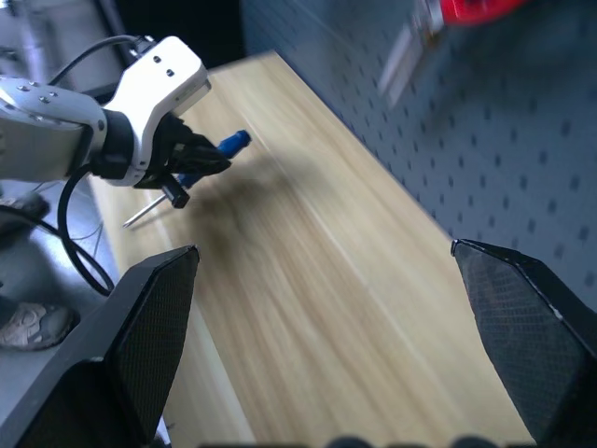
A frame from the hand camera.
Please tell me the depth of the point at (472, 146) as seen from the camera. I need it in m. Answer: That's 0.280m.
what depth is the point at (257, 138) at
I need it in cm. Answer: It's 43.6cm away.
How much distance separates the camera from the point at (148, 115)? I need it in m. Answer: Roughly 0.268m.
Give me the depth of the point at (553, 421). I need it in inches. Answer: I'd say 2.6in.
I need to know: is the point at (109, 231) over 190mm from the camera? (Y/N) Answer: Y
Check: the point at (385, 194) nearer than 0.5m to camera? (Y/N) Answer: Y
